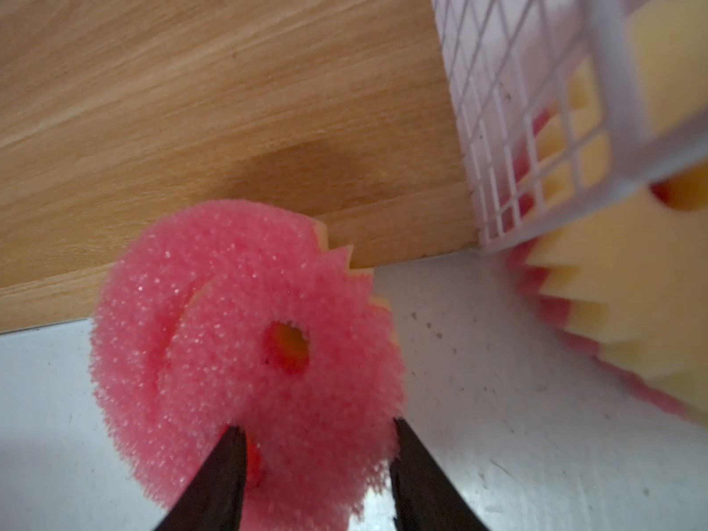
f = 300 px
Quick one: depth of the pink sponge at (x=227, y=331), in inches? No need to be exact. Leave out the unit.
3
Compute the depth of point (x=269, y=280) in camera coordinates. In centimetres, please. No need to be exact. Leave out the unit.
8
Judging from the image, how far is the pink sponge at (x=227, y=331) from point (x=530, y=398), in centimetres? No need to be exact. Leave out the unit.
11
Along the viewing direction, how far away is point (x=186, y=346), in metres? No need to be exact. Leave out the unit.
0.08
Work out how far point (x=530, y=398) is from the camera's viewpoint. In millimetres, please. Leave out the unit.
118
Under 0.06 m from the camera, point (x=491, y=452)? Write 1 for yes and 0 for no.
0
